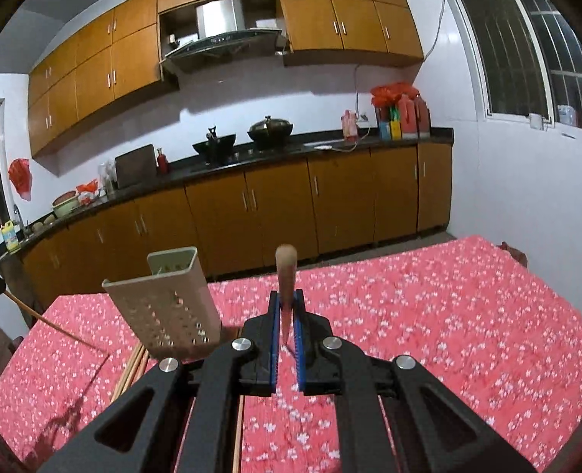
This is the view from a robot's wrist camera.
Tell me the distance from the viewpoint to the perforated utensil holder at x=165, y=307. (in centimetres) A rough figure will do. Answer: 25 centimetres
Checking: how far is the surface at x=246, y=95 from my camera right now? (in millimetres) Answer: 1638 millimetres
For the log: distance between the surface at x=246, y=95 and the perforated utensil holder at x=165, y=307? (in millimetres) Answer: 1859 millimetres
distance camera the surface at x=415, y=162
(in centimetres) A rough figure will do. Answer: 144 centimetres
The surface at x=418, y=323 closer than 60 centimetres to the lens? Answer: yes
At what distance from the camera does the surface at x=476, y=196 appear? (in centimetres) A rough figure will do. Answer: 130 centimetres
